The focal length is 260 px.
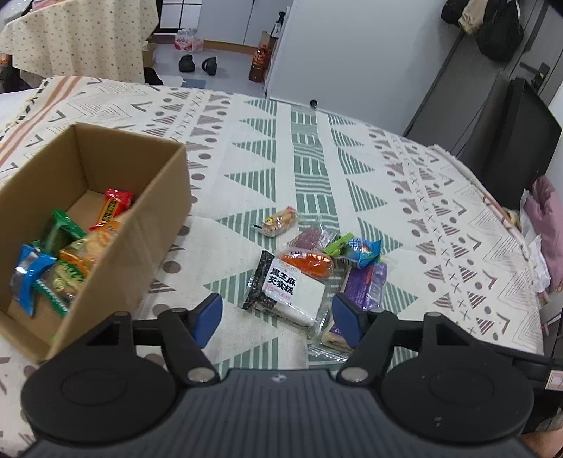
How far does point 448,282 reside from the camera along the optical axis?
0.321m

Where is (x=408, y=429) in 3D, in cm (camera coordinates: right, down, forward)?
(2.7, 4.1, 3.8)

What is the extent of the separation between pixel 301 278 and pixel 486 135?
70.9 centimetres

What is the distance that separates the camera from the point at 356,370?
61mm

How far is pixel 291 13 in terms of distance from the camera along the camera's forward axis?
1031mm

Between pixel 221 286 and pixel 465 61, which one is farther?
pixel 465 61

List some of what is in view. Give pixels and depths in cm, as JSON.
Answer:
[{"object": "box", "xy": [148, 226], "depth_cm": 17.1}, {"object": "sesame pack", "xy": [283, 287], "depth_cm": 22.6}]

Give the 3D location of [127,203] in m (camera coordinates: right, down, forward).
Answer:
(-0.163, -0.034, 0.248)

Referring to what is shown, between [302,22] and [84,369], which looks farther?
[302,22]

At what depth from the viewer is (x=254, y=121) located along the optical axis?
45.3 cm

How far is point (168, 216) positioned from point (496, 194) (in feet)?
2.665

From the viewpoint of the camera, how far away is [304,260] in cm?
25.8

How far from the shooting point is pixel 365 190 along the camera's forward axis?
397 mm

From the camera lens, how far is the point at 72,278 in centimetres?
17.0

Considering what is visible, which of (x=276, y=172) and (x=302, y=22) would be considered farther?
(x=302, y=22)

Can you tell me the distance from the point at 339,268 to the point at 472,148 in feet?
2.039

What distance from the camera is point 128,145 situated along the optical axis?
211 mm

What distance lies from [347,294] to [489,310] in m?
0.280
